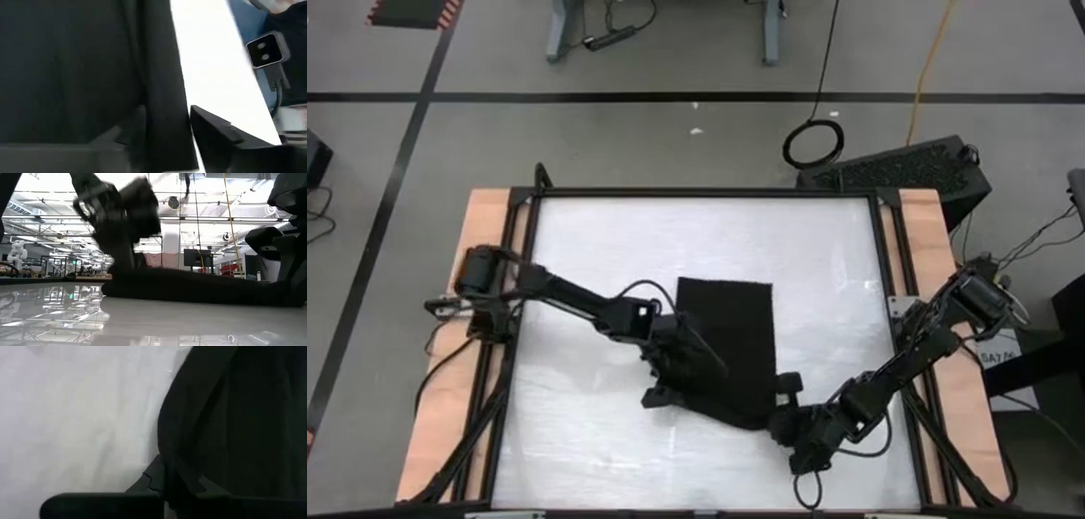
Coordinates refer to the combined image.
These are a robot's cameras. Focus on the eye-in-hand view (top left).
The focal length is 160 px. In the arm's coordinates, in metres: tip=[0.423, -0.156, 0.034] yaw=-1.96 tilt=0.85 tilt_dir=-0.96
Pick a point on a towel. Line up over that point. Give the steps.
Towel: at (163, 96)
Where the gripper would land: (168, 115)
Gap right in the picture ≈ -0.010 m
Gap up in the picture ≈ 0.010 m
Picture right, in the arm's axes = (cos(yaw), sin(yaw)) = (cos(-1.96), sin(-1.96)) = (-0.379, -0.925)
Picture up, in the arm's axes = (-sin(yaw), cos(yaw)) = (0.925, -0.379)
Move = gap right × picture right + gap up × picture up = -0.010 × (-0.379, -0.925) + 0.010 × (0.925, -0.379) = (0.013, 0.005) m
New position = tip + move = (0.423, -0.156) + (0.013, 0.005) = (0.436, -0.151) m
Distance to move = √(0.013² + 0.005²) = 0.014 m
Lined up before moving (within 0.02 m)? 0.014 < 0.02, so yes
